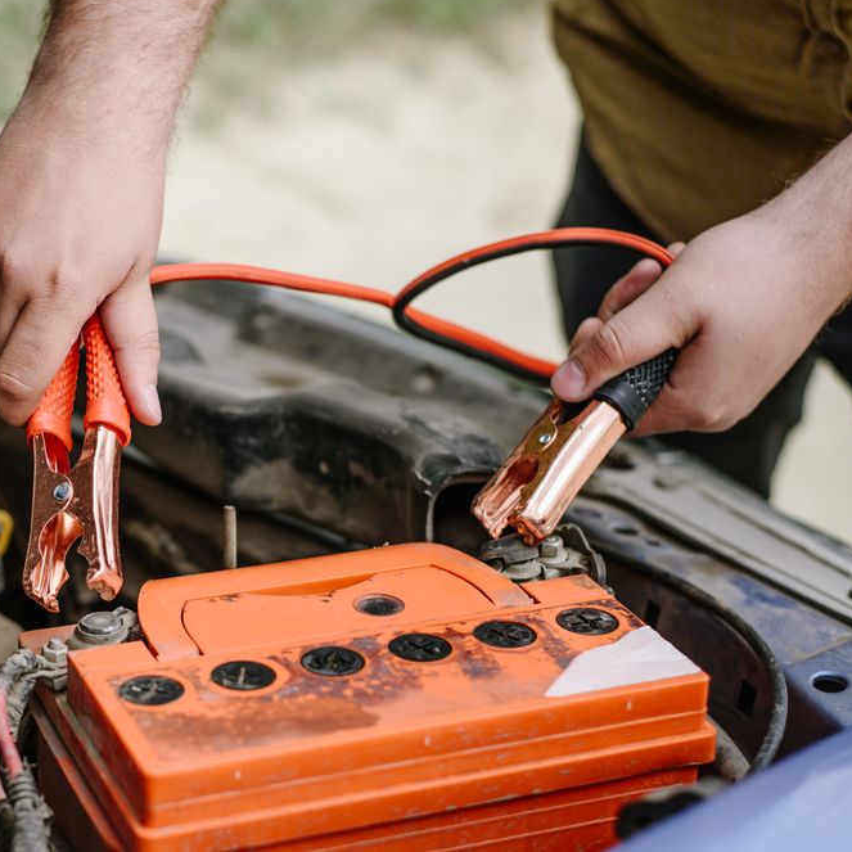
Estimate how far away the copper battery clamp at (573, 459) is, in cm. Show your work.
Edges: (674, 349), (523, 539)
True span ≈ 17.8 cm
Span in the image = √((674 − 523)² + (539 − 349)²) = 243 px
Focal length ≈ 1330 px
Distance = focal length × true span ÷ span in the image = 1330 × 17.8 ÷ 243 = 97.4 cm
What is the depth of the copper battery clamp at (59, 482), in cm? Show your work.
Edges: (96, 316), (89, 589)
True span ≈ 19.2 cm
Span in the image = √((96 − 89)² + (589 − 316)²) = 273 px
Distance = focal length × true span ÷ span in the image = 1330 × 19.2 ÷ 273 = 93.5 cm
